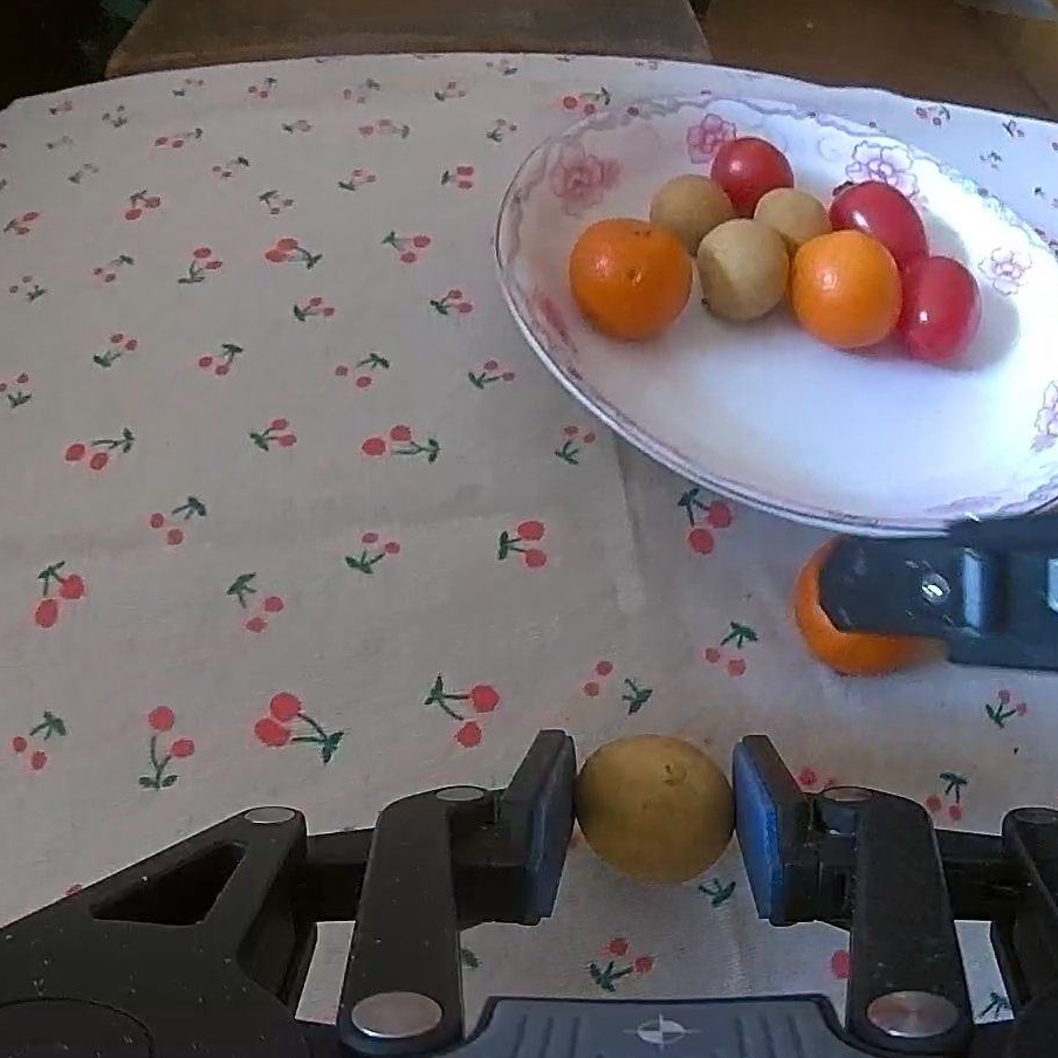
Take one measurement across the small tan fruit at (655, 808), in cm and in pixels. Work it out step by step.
Real size: about 2.6 cm
Endpoints: (655, 735), (655, 884)
Size in pixels = 884 - 735 = 149 px
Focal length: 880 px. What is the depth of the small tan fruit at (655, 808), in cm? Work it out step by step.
Depth = focal length * real size / size in pixels = 880 * 2.6 / 149 = 15.4 cm
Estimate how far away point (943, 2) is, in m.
1.089
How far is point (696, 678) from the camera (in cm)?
20.1
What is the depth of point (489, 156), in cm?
29.3
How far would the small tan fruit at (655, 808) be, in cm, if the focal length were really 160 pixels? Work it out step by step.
Depth = focal length * real size / size in pixels = 160 * 2.6 / 149 = 2.8 cm
